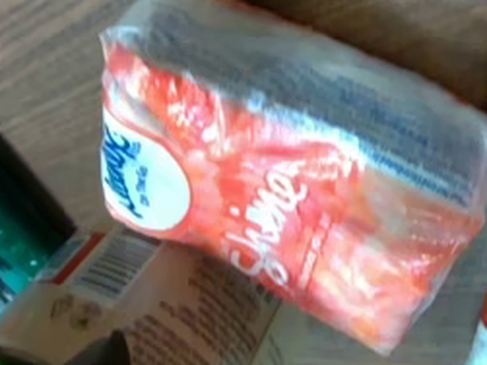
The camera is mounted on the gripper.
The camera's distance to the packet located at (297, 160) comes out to 11 cm.
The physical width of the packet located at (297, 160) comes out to 7 cm.
